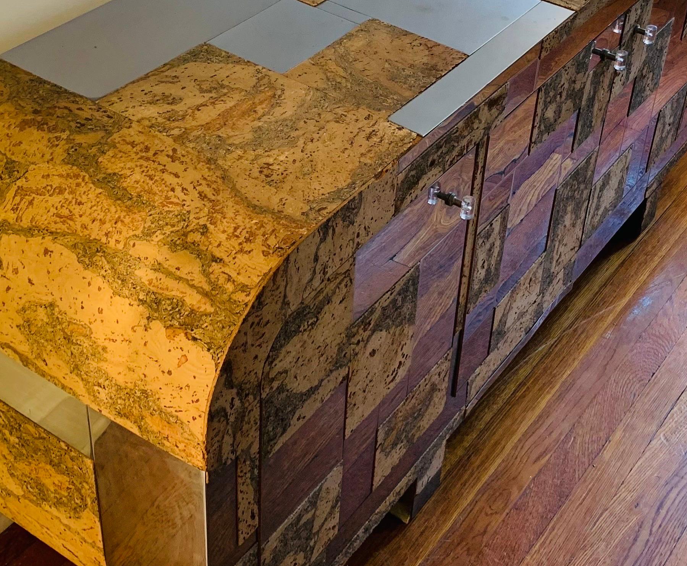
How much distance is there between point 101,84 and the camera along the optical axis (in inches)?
46.4

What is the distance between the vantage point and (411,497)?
162cm

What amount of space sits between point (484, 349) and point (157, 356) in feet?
2.38

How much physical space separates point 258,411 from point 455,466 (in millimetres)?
756

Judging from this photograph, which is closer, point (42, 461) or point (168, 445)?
point (168, 445)

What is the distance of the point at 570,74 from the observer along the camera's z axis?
4.76 ft

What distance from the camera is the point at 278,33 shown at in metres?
1.28

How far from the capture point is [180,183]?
1.05 m

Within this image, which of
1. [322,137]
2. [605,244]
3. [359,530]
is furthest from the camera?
[605,244]

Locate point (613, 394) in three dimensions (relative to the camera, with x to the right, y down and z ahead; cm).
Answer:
(45, 19, 188)

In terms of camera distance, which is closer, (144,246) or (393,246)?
(144,246)

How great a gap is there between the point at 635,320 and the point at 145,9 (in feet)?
3.65

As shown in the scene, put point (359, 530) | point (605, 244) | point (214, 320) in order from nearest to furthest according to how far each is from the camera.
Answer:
point (214, 320) < point (359, 530) < point (605, 244)

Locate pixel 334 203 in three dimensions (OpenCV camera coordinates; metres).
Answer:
(-0.01, -0.07, 1.04)

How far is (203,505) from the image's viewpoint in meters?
1.04

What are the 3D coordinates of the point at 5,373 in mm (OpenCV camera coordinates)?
(-355, 95, 1160)

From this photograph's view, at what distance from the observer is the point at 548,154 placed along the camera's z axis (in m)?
1.51

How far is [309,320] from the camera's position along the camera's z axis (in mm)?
1074

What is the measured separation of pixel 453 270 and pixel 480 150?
16 cm

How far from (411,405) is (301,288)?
0.44 m

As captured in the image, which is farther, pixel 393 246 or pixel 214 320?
pixel 393 246

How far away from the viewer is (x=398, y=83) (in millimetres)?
1212

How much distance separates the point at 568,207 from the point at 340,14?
54 centimetres
